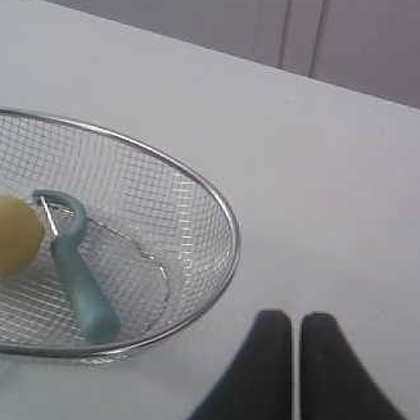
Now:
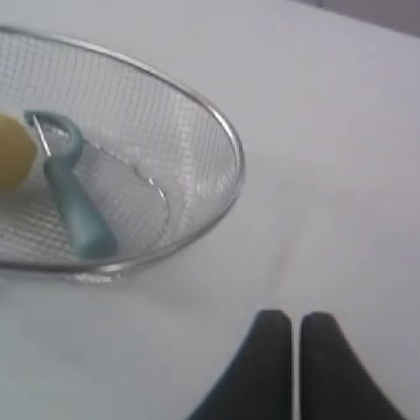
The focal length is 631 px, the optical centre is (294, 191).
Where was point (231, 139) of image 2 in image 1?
[228, 217]
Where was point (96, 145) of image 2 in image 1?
[100, 223]
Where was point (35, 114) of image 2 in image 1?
[42, 195]
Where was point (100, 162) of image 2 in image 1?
[104, 239]
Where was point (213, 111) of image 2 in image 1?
[210, 189]
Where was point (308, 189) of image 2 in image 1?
[303, 261]
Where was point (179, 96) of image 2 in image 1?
[179, 177]
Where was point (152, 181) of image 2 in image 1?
[153, 258]
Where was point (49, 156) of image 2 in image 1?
[56, 235]
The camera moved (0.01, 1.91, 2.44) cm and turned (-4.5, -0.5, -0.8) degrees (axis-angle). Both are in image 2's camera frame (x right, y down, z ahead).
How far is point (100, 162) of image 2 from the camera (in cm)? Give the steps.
Same point in image 1: (104, 239)
Lens distortion: small
With the camera's turn undone = (104, 239) rotated by (4.5, 0.5, 0.8) degrees = (110, 187)
Shift in y = 187 - 162 = 25 px
Pixels from centre = 187 - 191 = -4 px
Depth = (focal length × move down - pixels from centre × move ahead) / shift = (631 × 1.91 - (-4) × 2.44) / 25 = (1205.21 - (-9.76)) / 25 = 1214.97 / 25 = 48.6 cm
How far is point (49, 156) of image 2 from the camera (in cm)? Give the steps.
Same point in image 1: (56, 235)
Lens distortion: small
With the camera's turn undone = (56, 235) rotated by (4.5, 0.5, 0.8) degrees = (63, 182)
Shift in y = 182 - 156 = 26 px
Pixels from centre = 182 - 191 = -9 px
Depth = (focal length × move down - pixels from centre × move ahead) / shift = (631 × 1.91 - (-9) × 2.44) / 26 = (1205.21 - (-21.96)) / 26 = 1227.17 / 26 = 47.2 cm
